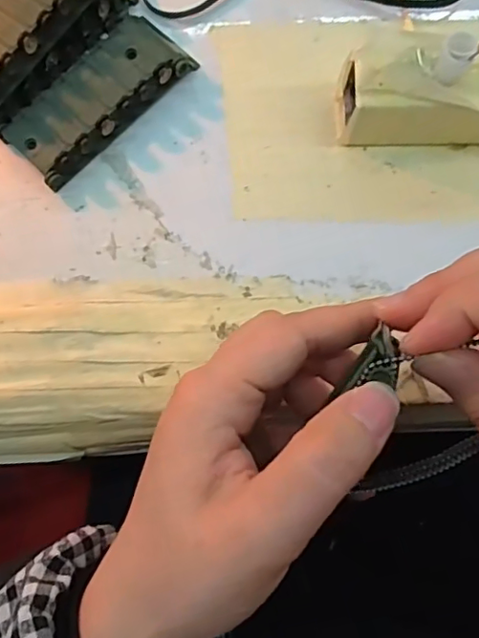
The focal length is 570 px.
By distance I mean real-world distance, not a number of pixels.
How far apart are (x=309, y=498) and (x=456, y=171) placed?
0.193 metres

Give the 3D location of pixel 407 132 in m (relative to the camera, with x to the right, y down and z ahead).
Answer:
(0.080, -0.089, 0.279)

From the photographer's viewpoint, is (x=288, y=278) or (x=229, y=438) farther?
(x=288, y=278)

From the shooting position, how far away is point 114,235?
265 mm

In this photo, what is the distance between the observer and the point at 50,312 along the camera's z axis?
24.8cm

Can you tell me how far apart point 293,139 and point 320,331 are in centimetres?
12.3

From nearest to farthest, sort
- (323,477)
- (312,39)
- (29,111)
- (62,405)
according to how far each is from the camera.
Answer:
(323,477) → (62,405) → (29,111) → (312,39)

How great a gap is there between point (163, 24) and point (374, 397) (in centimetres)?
22.8

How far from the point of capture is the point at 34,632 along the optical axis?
0.562ft

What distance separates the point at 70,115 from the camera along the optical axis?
26.6cm

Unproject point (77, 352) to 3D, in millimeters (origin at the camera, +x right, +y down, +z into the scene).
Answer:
(-70, 15, 243)

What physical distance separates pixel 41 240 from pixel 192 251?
0.072m

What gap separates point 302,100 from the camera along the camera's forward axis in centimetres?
28.6

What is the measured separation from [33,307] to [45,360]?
27 mm

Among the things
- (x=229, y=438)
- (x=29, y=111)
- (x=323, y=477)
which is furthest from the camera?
(x=29, y=111)

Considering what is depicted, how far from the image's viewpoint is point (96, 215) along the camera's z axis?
0.267 metres

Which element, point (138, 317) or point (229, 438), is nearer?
point (229, 438)

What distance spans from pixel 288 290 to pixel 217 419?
98 mm

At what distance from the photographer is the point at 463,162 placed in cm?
28.1

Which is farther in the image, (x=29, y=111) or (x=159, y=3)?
(x=159, y=3)

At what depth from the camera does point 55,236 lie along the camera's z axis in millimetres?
264

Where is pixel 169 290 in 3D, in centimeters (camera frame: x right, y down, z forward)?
(-3.2, -1.3, 25.9)

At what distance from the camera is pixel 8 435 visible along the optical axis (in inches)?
9.54
